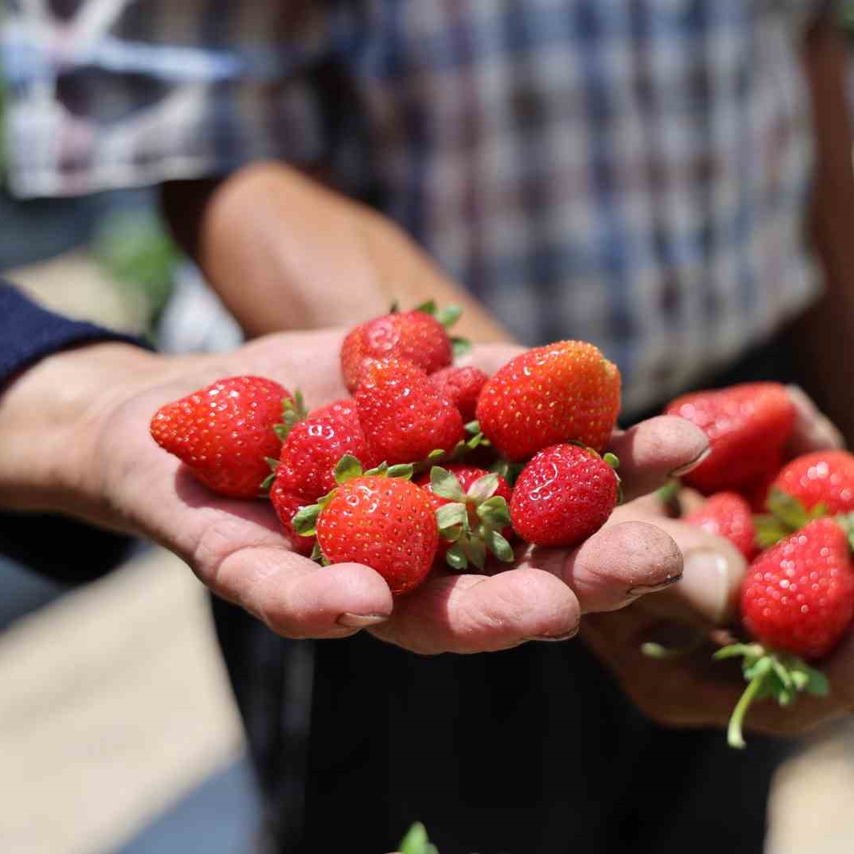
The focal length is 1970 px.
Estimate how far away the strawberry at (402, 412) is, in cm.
56.1
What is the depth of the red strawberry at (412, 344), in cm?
59.2
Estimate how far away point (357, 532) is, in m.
0.532
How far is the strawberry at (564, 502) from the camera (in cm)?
54.1
